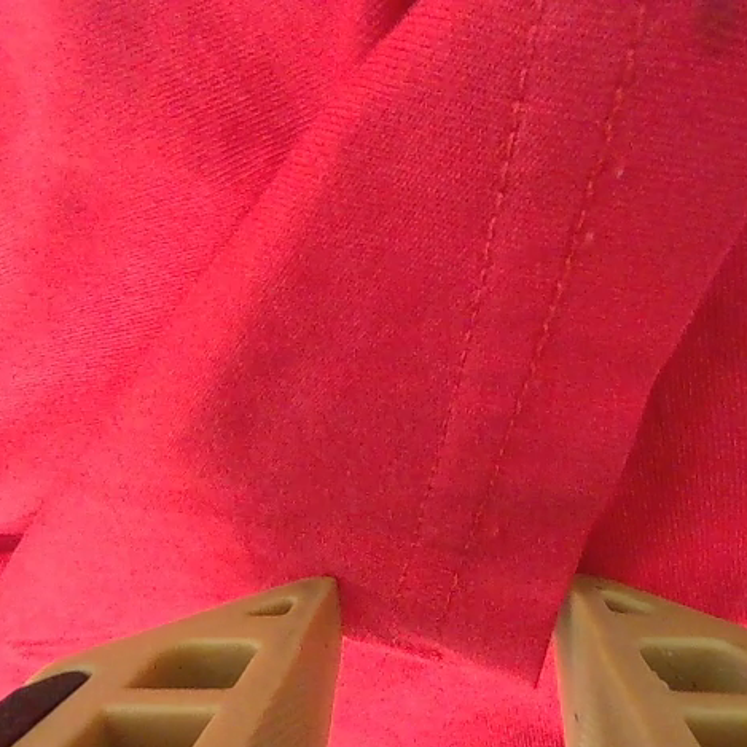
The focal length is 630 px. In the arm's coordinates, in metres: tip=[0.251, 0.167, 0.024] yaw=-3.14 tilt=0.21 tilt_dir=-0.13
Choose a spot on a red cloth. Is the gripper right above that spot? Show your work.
Red cloth: pixel (446, 306)
Spot straight below the gripper: (450, 604)
Error right in the picture ~ 0.000 m
Error up in the picture ~ 0.046 m
Picture right, in the arm's axes = (cos(yaw), sin(yaw)) = (cos(-3.14), sin(-3.14)) = (-1.000, -0.002)
Picture up, in the arm's axes = (-sin(yaw), cos(yaw)) = (0.002, -1.000)
Move = error right * picture right + error up * picture up = 0.000 * (-1.000, -0.002) + 0.046 * (0.002, -1.000) = (0.000, -0.046) m
Target = tip + move = (0.251, 0.167) + (0.000, -0.046) = (0.251, 0.121) m
Length of the move = sqrt(0.000**2 + (-0.046)**2) = 0.046 m
Lined up (within 0.02 m)? 0.046 >= 0.02, so no
